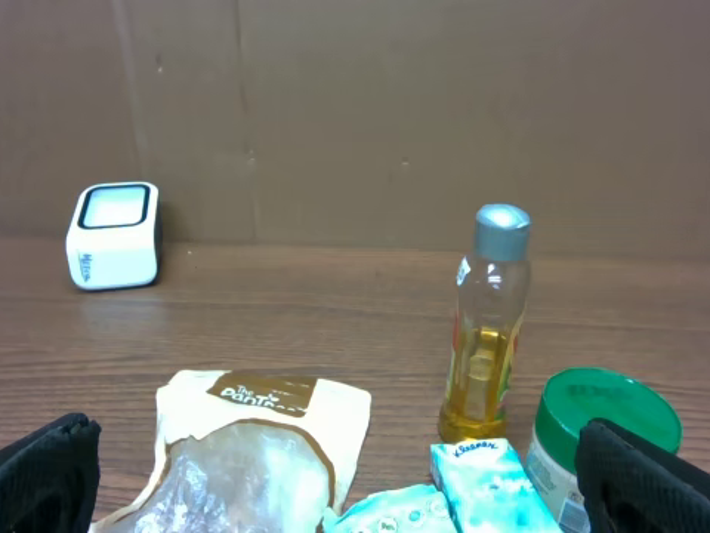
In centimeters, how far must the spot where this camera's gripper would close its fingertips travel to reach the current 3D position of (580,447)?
4.7

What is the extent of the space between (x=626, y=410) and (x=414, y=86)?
1.364 feet

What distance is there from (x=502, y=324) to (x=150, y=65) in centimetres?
50.7

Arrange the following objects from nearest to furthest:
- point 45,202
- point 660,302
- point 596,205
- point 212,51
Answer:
1. point 660,302
2. point 212,51
3. point 596,205
4. point 45,202

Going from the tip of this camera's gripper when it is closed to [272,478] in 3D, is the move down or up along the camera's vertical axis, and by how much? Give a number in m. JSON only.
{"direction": "down", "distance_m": 0.086}

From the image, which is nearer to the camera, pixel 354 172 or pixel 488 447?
pixel 488 447

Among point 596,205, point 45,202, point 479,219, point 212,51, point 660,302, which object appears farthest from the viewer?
point 45,202

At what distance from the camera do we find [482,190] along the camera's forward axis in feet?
1.942

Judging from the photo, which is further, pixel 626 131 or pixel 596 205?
pixel 596 205

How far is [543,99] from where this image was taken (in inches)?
21.32

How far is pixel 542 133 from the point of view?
558 millimetres

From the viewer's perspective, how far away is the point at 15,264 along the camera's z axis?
0.585 metres

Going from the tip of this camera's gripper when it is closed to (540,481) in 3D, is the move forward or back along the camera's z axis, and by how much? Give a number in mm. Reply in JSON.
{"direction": "forward", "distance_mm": 163}

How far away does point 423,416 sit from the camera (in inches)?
14.04

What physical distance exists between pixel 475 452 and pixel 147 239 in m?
0.397

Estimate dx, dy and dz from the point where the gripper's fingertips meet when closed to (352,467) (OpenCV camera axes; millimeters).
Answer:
(0, 95, 214)

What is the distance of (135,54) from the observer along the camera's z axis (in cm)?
55.4

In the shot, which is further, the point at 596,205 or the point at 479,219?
the point at 596,205

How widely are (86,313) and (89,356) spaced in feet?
0.267

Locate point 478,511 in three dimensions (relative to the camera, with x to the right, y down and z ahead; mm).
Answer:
(65, 128, 252)

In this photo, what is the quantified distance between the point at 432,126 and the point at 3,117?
0.547 metres

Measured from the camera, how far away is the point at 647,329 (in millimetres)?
464

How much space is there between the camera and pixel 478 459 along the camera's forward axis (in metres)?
0.281

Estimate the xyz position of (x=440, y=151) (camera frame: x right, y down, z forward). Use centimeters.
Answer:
(10.2, -13.8, 57.6)

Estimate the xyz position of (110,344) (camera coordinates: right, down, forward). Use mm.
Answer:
(-224, 71, 435)

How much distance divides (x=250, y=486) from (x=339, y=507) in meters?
0.057

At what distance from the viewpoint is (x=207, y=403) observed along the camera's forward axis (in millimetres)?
313
